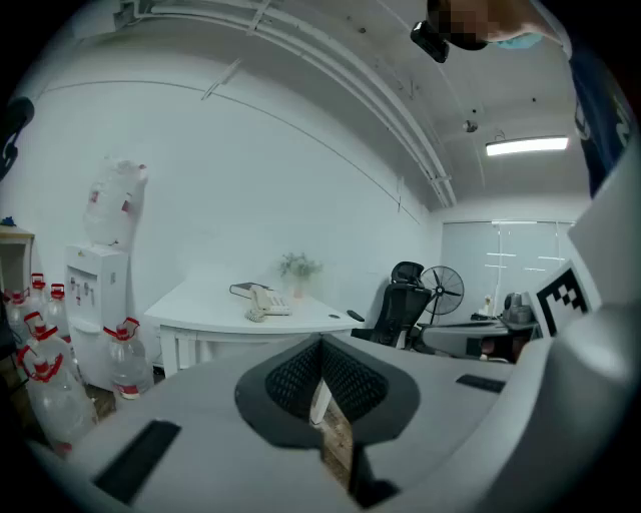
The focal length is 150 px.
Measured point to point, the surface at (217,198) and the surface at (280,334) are 35.9 inches apart.
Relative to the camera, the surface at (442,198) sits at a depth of 90.8 inches.
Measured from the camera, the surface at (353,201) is 59.2 inches away.
